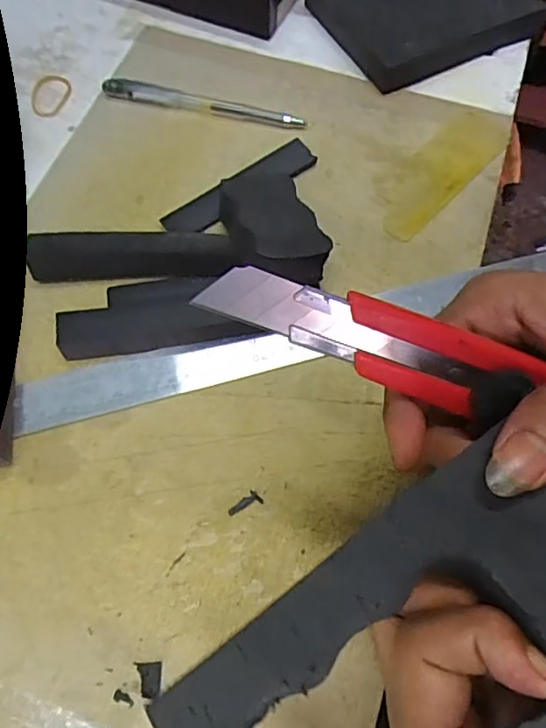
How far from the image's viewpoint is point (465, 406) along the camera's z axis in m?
0.197

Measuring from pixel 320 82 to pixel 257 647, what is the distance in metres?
0.390

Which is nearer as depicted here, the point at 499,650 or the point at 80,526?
the point at 499,650

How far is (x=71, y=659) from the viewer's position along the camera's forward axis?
0.249 metres

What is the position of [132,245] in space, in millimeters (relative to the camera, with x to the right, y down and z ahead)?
(-81, -68, 324)

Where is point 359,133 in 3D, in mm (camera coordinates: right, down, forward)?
(59, -159, 387)

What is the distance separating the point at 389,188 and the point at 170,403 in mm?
200

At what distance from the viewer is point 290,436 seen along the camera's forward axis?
0.293 metres

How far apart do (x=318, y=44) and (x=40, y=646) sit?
1.458ft

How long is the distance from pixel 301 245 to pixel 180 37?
25.9 centimetres

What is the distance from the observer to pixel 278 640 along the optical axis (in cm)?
15.0

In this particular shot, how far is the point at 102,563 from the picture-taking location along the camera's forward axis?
266mm

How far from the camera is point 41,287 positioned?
0.333m

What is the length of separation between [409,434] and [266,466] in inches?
4.42

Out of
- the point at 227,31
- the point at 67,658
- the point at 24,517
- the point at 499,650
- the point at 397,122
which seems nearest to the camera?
the point at 499,650

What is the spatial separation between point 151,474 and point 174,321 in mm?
84

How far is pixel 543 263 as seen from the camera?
0.337 metres

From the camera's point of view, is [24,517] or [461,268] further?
[461,268]

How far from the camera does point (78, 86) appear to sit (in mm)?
416

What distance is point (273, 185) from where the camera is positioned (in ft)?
1.117

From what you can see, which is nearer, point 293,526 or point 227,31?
point 293,526

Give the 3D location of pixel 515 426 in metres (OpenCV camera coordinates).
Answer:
(0.074, 0.019, 0.170)

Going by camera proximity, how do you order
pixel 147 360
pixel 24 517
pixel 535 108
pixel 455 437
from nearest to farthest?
pixel 455 437 → pixel 24 517 → pixel 147 360 → pixel 535 108
